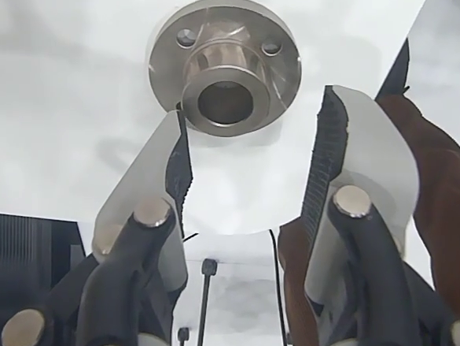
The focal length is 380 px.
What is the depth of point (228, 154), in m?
0.17
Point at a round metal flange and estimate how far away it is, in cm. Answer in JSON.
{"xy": [223, 57], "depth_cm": 12.3}
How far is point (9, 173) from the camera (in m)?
0.17
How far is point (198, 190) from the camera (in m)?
0.19
